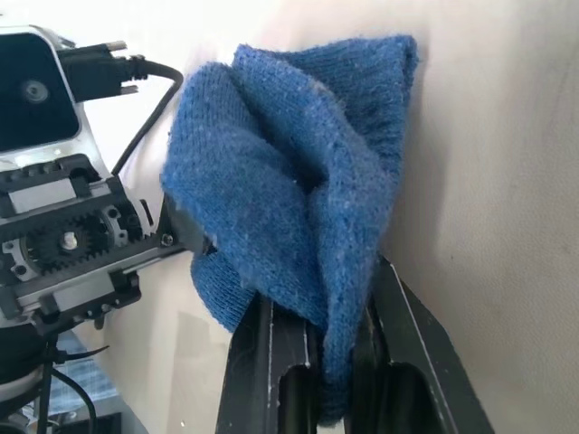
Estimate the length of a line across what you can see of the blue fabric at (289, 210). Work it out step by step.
Physical size ≈ 4.4 cm
Edges: (162, 180), (383, 232)
Size in pixels = sqrt((383 - 162)^2 + (232 - 180)^2) = 227 px
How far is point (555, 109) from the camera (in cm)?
7.2
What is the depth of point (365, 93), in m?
0.086
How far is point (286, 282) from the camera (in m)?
0.063
